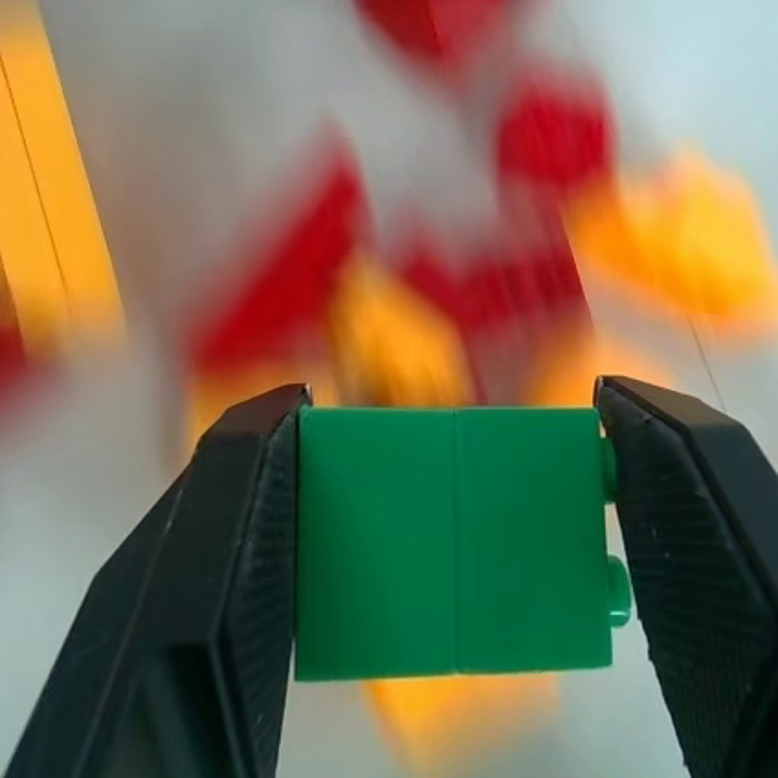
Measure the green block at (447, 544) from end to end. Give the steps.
Actual size ~ 3.8 cm
Edges: (300, 544), (604, 544)
Size in pixels = 604 - 300 = 304 px
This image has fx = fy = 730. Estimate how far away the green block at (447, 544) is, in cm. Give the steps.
Distance = focal length * actual size / size in pixels = 730 * 3.8 / 304 = 9.1 cm
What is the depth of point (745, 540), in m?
0.06
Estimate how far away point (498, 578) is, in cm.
8.9
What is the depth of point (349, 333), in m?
0.16
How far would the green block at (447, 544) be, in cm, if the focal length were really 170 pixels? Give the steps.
Distance = focal length * actual size / size in pixels = 170 * 3.8 / 304 = 2.1 cm
